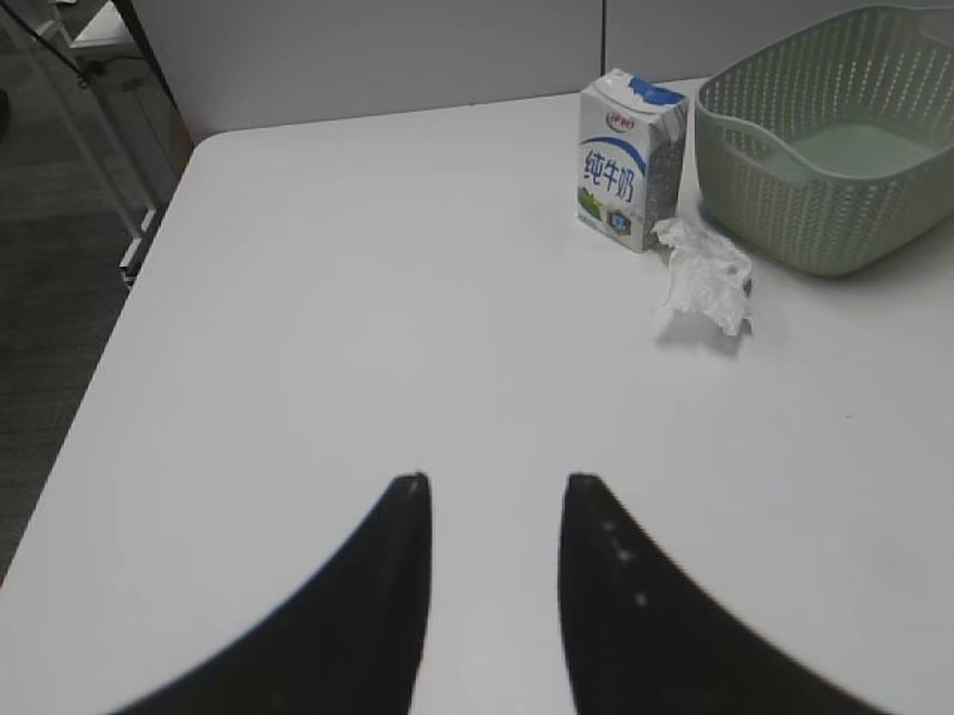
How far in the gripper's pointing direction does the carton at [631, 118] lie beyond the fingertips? 39 cm
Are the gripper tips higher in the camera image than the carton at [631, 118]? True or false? False
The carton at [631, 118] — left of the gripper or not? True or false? False
